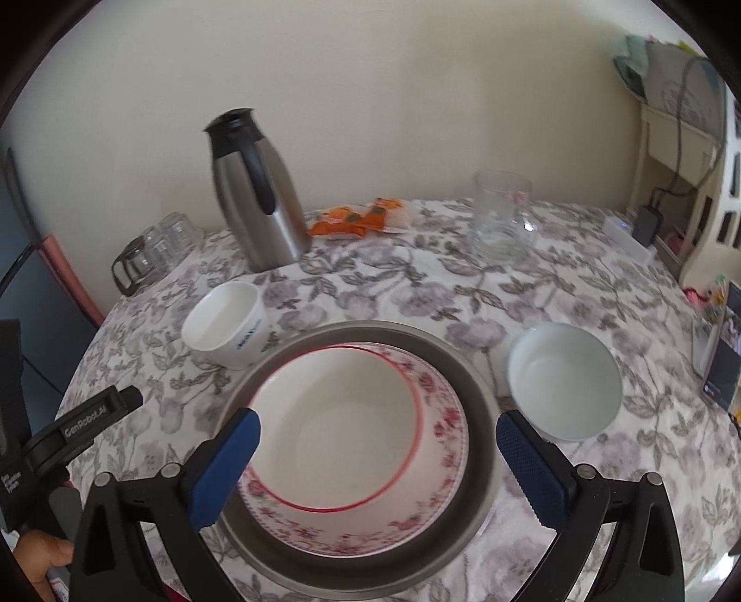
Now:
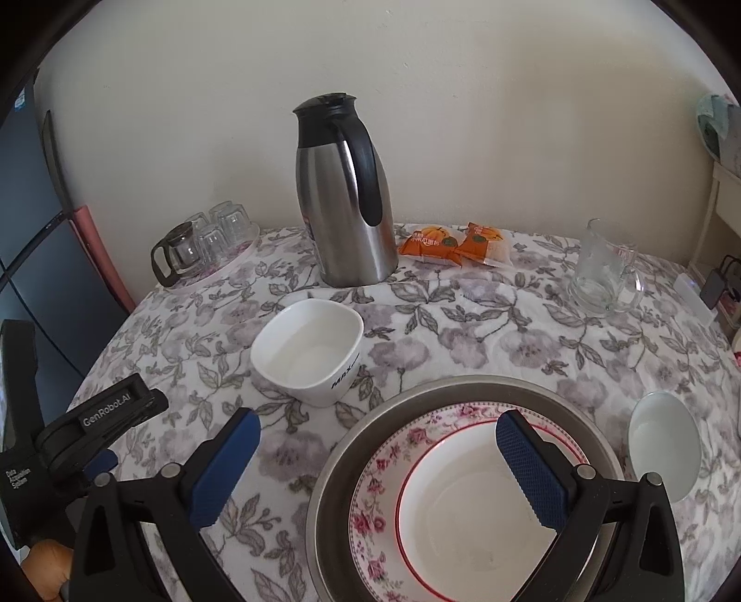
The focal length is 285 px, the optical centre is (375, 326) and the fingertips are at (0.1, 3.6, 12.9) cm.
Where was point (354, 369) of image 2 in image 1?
[260, 334]
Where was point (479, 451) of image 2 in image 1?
[333, 380]
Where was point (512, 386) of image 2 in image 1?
[377, 327]
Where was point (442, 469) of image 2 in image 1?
[296, 399]
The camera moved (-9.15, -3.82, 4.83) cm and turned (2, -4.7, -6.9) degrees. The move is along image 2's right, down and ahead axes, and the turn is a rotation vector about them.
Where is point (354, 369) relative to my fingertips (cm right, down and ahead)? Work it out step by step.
In image 1: (260, 334)
Lens distortion: too large to triangulate
Depth by eye ~ 28.4 cm
Right of the camera = (x - centre x) * depth / focal length = (354 - 375) * 28.4 / 285 = -2.1 cm
Down from the camera = (y - centre y) * depth / focal length = (369 - 326) * 28.4 / 285 = 4.3 cm
From the fingertips = (right, down, depth) - fingertips = (-2.1, 4.3, 28.4) - (0.1, 3.6, 12.9) = (-2.2, 0.7, 15.5) cm
Is that point where the fingertips would close? no
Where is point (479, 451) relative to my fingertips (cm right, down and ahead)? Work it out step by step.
In image 1: (333, 380)
Lens distortion: too large to triangulate
Depth by eye ~ 17.3 cm
Right of the camera ~ 7.1 cm
Down from the camera ~ 8.5 cm
From the fingertips = (right, down, depth) - fingertips = (7.1, 8.5, 17.3) - (0.1, 3.6, 12.9) = (7.0, 4.9, 4.4) cm
Is that point where the fingertips would close? no
